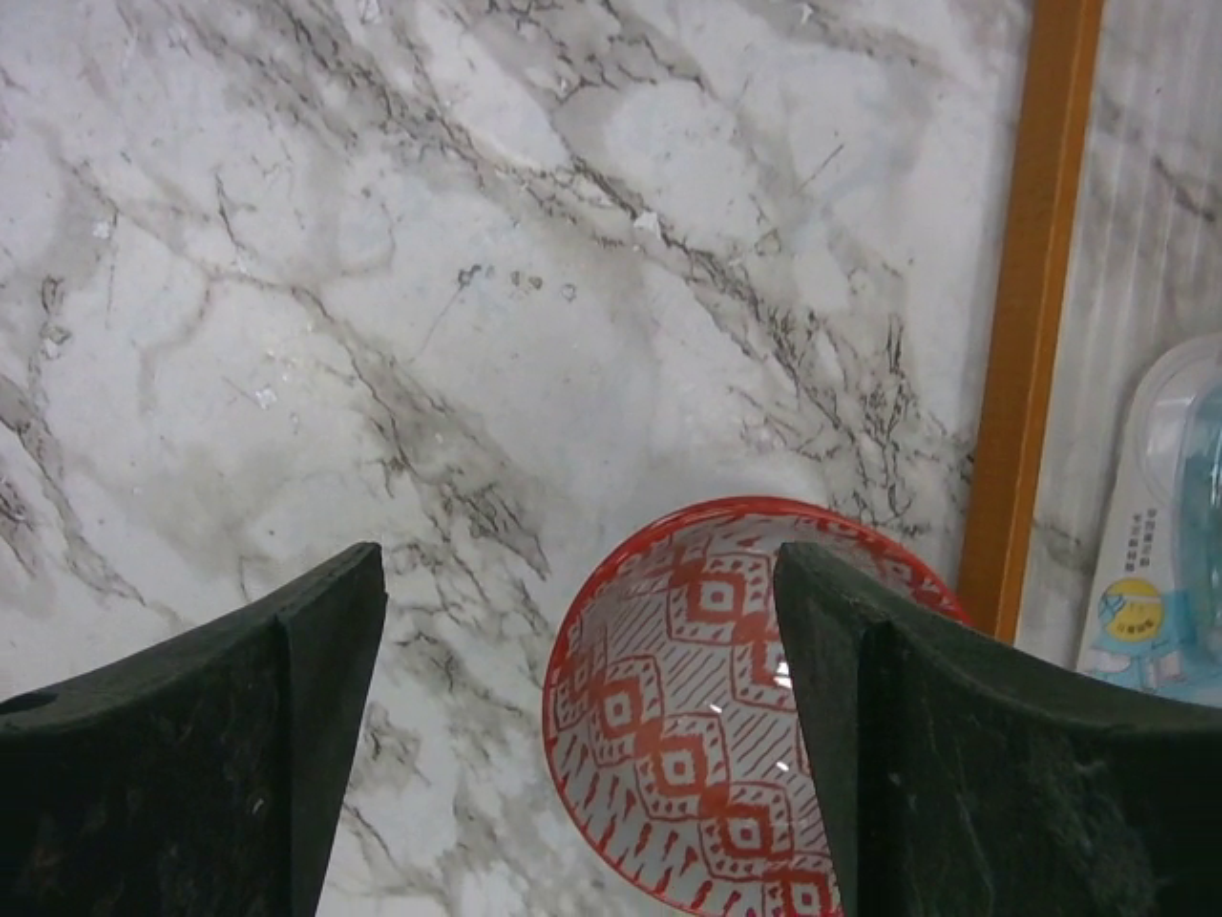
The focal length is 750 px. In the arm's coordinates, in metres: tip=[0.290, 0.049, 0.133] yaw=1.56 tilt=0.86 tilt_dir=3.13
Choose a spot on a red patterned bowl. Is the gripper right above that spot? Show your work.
Red patterned bowl: pixel (673, 740)
Spot straight below the gripper: (589, 505)
Error right in the picture: about 0.026 m
Error up in the picture: about -0.074 m
Picture right, in the arm's axes = (cos(yaw), sin(yaw)) = (cos(1.56), sin(1.56)) = (0.011, 1.000)
Picture up, in the arm's axes = (-sin(yaw), cos(yaw)) = (-1.000, 0.011)
Move = error right * picture right + error up * picture up = 0.026 * (0.011, 1.000) + (-0.074) * (-1.000, 0.011) = (0.074, 0.025) m
Goal = tip + move = (0.290, 0.049) + (0.074, 0.025) = (0.364, 0.074) m
Length of the move = sqrt(0.074^2 + 0.025^2) = 0.078 m
Lined up (within 0.02 m)? 0.078 >= 0.02, so no
